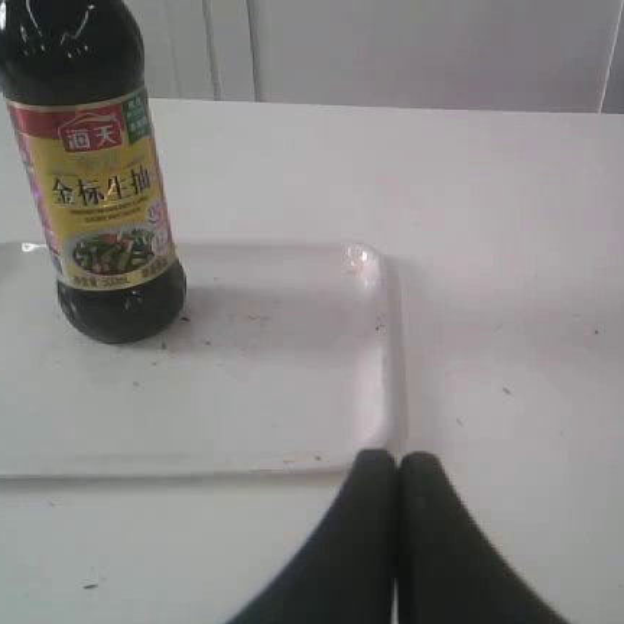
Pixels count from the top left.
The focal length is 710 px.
- How far left or right of the fingertips is the bottle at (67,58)? Round it. Write numbers in words.
- left by fourteen centimetres
- Compute the distance between the fingertips and the tray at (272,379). Round it. Write numbers in words.
- twenty-six centimetres
- Distance the end effector must still advance to draw level with the bottle? Round it. Write numbers in words.
- twenty-two centimetres
- In the gripper's own coordinates, how far up or down is the bottle from its approach axis? Round it. Write numbers in words.
- up by seven centimetres
